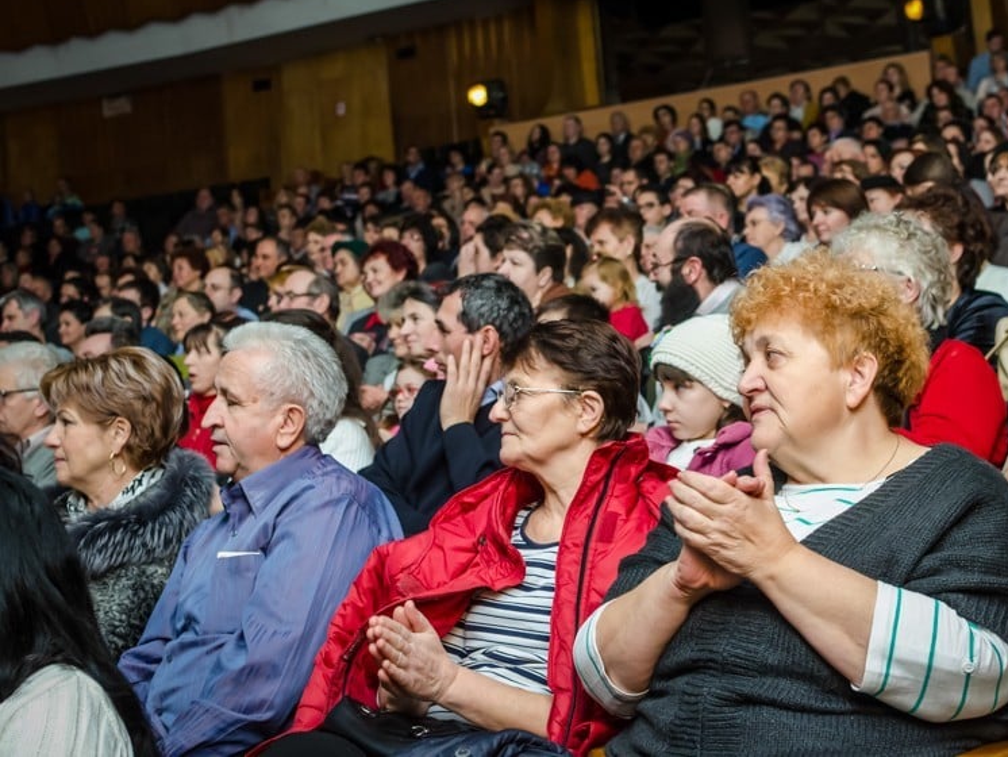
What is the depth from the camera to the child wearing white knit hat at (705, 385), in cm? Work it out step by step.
Opposite edges: (696, 316), (715, 476)
True span parallel to the image plane: about 33.9 cm
Span in pixels = sqrt((715 - 696)^2 + (476 - 316)^2) = 161 px
Focal length: about 1390 px
Distance = focal length * true span / span in pixels = 1390 * 33.9 / 161 = 292.7 cm
